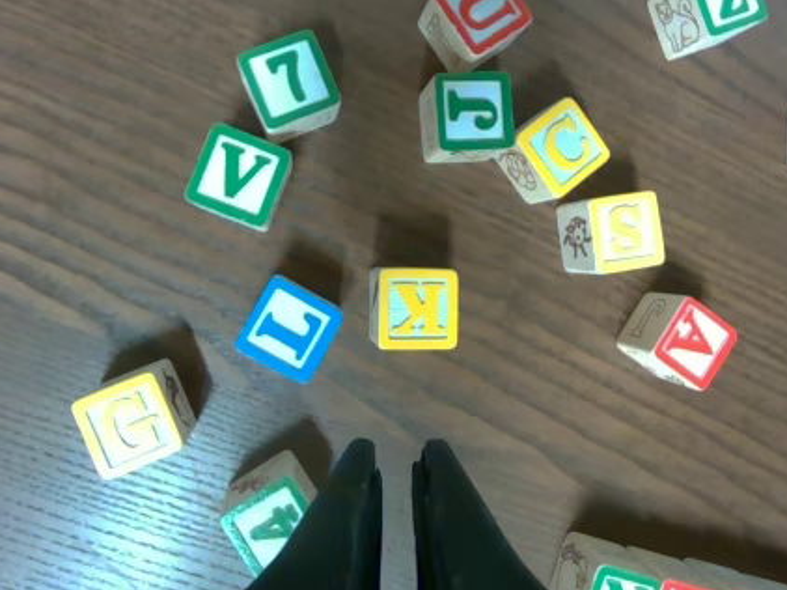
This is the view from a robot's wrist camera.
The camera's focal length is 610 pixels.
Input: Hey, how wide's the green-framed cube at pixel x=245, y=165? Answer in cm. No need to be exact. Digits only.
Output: 3
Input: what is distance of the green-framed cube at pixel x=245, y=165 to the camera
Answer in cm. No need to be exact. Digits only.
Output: 22
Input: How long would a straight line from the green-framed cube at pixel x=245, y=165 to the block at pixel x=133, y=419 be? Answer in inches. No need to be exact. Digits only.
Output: 4
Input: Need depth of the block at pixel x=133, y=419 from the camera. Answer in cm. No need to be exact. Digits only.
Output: 21
